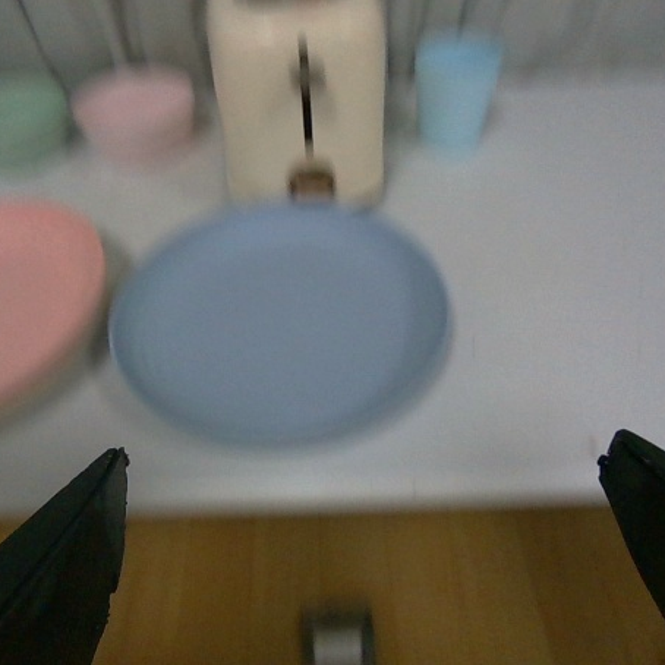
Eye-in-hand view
Query: How big is the gap between the gripper tips and the blue plate located at (279, 321)? A rough figure will do. Don't use digits.
Result: thirty-five centimetres
